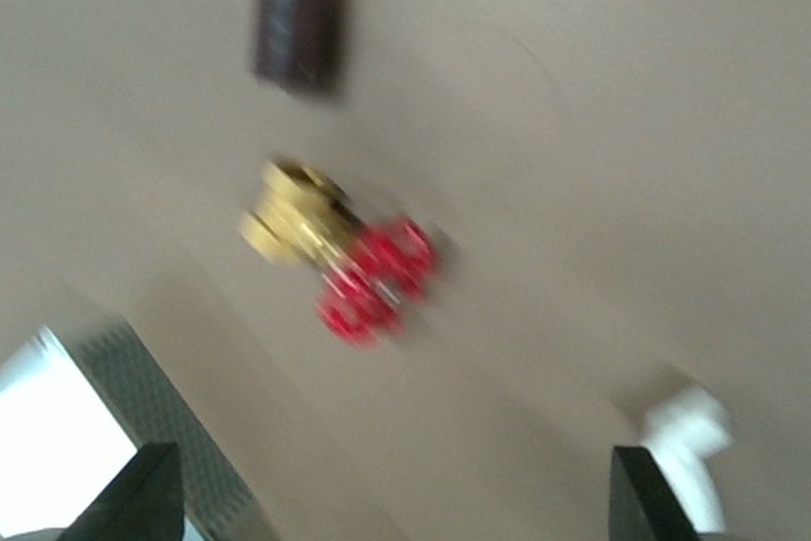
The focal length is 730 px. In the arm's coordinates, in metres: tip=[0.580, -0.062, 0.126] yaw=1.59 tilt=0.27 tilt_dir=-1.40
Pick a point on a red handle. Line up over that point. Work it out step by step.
Red handle: pixel (365, 288)
Where the gripper would land: (503, 321)
Offset right in the image ≈ -0.043 m
Offset up in the image ≈ 0.022 m
Image right, in the arm's axes = (cos(yaw), sin(yaw)) = (cos(1.59), sin(1.59)) = (-0.019, 1.000)
Image up, in the arm's axes = (-sin(yaw), cos(yaw)) = (-1.000, -0.019)
Move = offset right × image right + offset up × image up = -0.043 × (-0.019, 1.000) + 0.022 × (-1.000, -0.019) = (-0.021, -0.043) m
Goal = tip + move = (0.580, -0.062) + (-0.021, -0.043) = (0.559, -0.105) m
Distance to move = √((-0.021)² + (-0.043)²) = 0.048 m
Lined up already (within 0.02 m)? 0.048 ≥ 0.02, so no
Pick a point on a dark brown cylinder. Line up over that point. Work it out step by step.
Dark brown cylinder: pixel (301, 2)
Where the gripper would land: (503, 321)
Offset right in the image ≈ -0.072 m
Offset up in the image ≈ 0.125 m
Image right, in the arm's axes = (cos(yaw), sin(yaw)) = (cos(1.59), sin(1.59)) = (-0.019, 1.000)
Image up, in the arm's axes = (-sin(yaw), cos(yaw)) = (-1.000, -0.019)
Move = offset right × image right + offset up × image up = -0.072 × (-0.019, 1.000) + 0.125 × (-1.000, -0.019) = (-0.124, -0.074) m
Goal = tip + move = (0.580, -0.062) + (-0.124, -0.074) = (0.456, -0.136) m
Distance to move = √((-0.124)² + (-0.074)²) = 0.144 m
Lined up already (within 0.02 m)? 0.144 ≥ 0.02, so no
